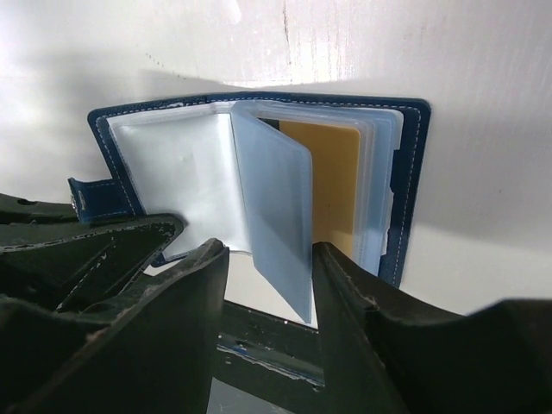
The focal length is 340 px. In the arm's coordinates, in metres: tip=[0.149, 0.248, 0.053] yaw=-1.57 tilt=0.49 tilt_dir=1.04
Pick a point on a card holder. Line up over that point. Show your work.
Card holder: pixel (208, 159)
Spot straight below the gripper: (275, 239)
Offset right in the picture: about -0.046 m
Offset up in the picture: about 0.023 m
Picture right, in the arm's axes = (cos(yaw), sin(yaw)) = (cos(-1.57), sin(-1.57)) = (0.001, -1.000)
Picture up, in the arm's axes = (-sin(yaw), cos(yaw)) = (1.000, 0.001)
Move = offset right * picture right + offset up * picture up = -0.046 * (0.001, -1.000) + 0.023 * (1.000, 0.001) = (0.023, 0.046) m
Target = tip + move = (0.149, 0.248) + (0.023, 0.046) = (0.172, 0.294) m
Distance to move = sqrt(0.023^2 + 0.046^2) = 0.051 m
Lined up already (within 0.02 m)? 0.051 >= 0.02, so no
